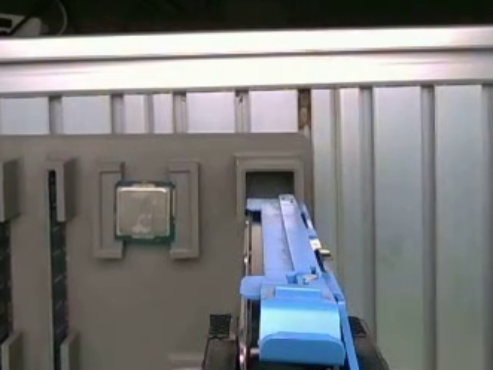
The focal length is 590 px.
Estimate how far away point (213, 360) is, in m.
0.121
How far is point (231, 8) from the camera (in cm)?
120.3
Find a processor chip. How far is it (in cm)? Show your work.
Location: (142, 214)
Edges: (145, 181), (145, 242)
Span in pixels = 242 − 181 = 61 px
Physical span ≈ 3.8 cm
Distance = focal length × physical span ÷ span in pixels = 590 × 3.8 ÷ 61 = 36.8 cm
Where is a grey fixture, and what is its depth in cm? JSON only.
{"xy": [79, 315], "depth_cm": 37.3}
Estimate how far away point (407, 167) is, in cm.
38.3
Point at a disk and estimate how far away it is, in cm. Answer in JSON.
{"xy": [288, 251], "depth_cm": 17.7}
